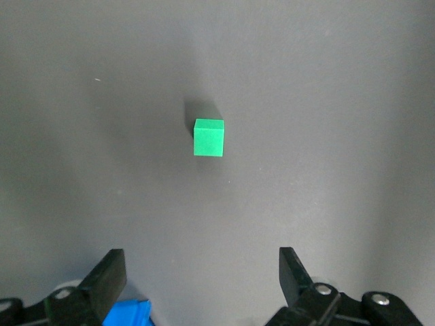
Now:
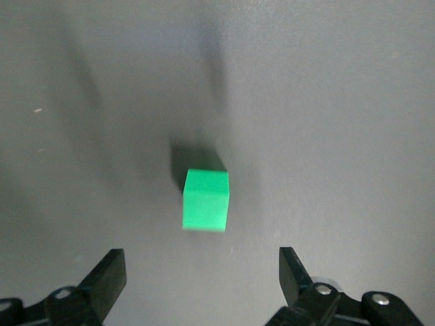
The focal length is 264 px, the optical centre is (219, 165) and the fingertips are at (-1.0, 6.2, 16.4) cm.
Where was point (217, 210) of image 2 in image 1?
[216, 142]
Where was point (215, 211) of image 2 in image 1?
[215, 143]
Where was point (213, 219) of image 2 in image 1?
[214, 147]
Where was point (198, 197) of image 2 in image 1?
[203, 132]
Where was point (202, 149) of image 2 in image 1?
[205, 103]
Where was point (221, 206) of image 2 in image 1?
[219, 139]
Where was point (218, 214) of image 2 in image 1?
[217, 145]
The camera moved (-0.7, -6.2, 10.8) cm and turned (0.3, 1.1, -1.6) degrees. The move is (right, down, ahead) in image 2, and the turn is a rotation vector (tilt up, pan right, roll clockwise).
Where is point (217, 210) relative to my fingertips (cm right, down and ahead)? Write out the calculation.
Same point in image 1: (216, 142)
Lens distortion: small
With the camera's turn undone = (216, 142) rotated by (-0.3, -1.1, 1.6) degrees = (212, 143)
Parallax in y = 143 − 210 = -67 px
Pixels from centre = 143 − 165 = -22 px
Depth = (focal length × move down − pixels from centre × move ahead) / parallax = (264 × (-6.2) − (-22) × 10.8) / (-67) = (-1636.8 − (-237.6)) / (-67) = -1399.2 / (-67) = 20.9 cm
Right of the camera = (x − centre x) × depth / focal length = (217 − 219) × 20.9 / 264 = -0.2 cm
Down from the camera = (y − centre y) × depth / focal length = (210 − 165) × 20.9 / 264 = 3.6 cm
Offset = (right, down, depth) − fingertips = (-0.2, 3.6, 20.9) − (-1.0, 6.2, 16.4) = (0.8, -2.6, 4.5) cm
If I closed now, would that point be between the fingertips? no
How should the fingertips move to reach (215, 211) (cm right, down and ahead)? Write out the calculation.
Same point in image 1: (215, 143)
Lens distortion: small
With the camera's turn undone = (215, 143) rotated by (-0.3, -1.1, 1.6) degrees = (211, 144)
Parallax in y = 144 − 211 = -67 px
Pixels from centre = 144 − 165 = -21 px
Depth = (focal length × move down − pixels from centre × move ahead) / parallax = (264 × (-6.2) − (-21) × 10.8) / (-67) = (-1636.8 − (-226.8)) / (-67) = -1410 / (-67) = 21.0 cm
Right of the camera = (x − centre x) × depth / focal length = (215 − 219) × 21.0 / 264 = -0.3 cm
Down from the camera = (y − centre y) × depth / focal length = (211 − 165) × 21.0 / 264 = 3.7 cm
Offset = (right, down, depth) − fingertips = (-0.3, 3.7, 21.0) − (-1.0, 6.2, 16.4) = (0.7, -2.5, 4.6) cm
If I closed now, would that point be between the fingertips? no
